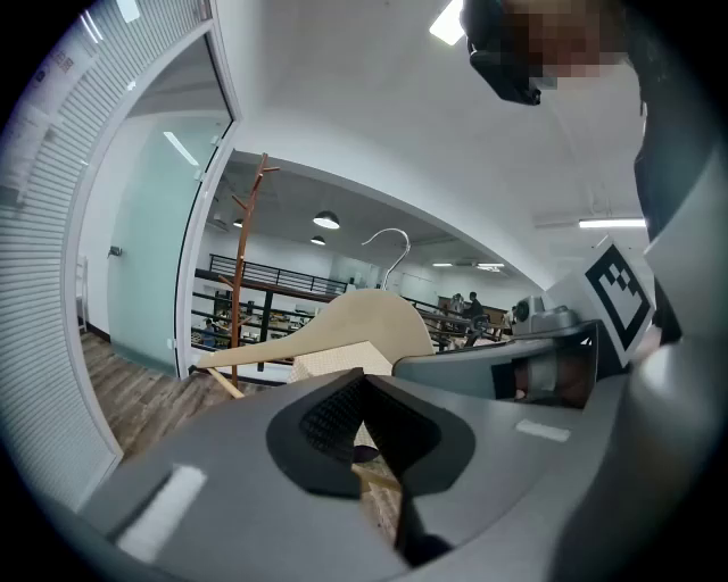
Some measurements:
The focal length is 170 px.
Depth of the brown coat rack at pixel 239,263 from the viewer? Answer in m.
0.75 meters.
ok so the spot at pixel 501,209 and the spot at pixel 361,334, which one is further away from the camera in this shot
The spot at pixel 501,209.
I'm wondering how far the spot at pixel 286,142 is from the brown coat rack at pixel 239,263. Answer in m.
1.48 meters.
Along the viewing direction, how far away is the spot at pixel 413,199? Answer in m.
1.89 meters.
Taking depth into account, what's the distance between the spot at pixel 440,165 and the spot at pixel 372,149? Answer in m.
1.02 meters.
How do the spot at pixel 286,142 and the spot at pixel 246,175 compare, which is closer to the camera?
The spot at pixel 286,142.
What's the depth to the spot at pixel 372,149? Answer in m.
1.66 meters.
